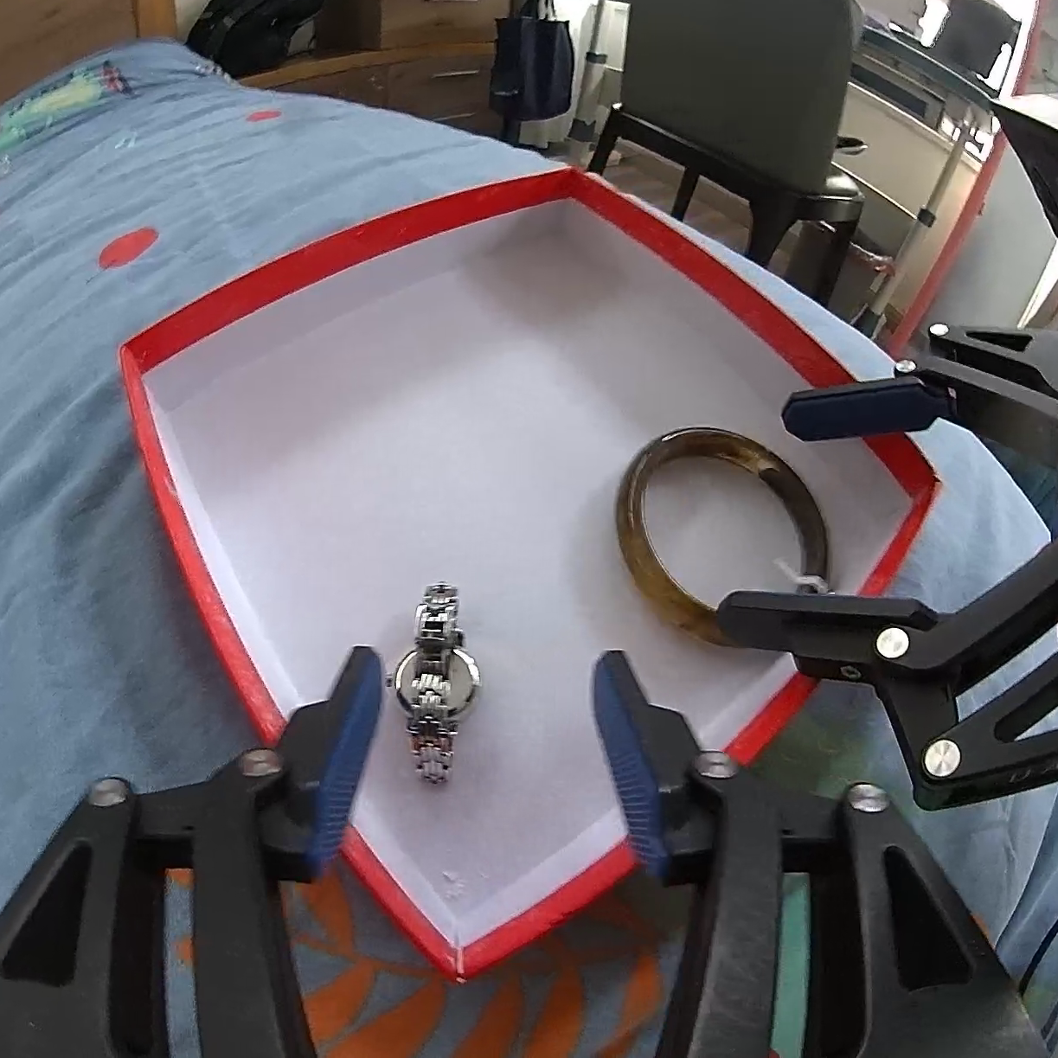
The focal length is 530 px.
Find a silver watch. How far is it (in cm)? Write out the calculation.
Location: (437, 690)
Edges: (395, 668), (476, 695)
Size in pixels = sqrt((476 - 395)^2 + (695 - 668)^2) = 85 px
Real size: about 2.1 cm
Depth = focal length * real size / size in pixels = 530 * 2.1 / 85 = 13.1 cm
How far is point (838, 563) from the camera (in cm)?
15.4
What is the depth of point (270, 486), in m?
0.163
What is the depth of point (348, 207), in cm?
25.5
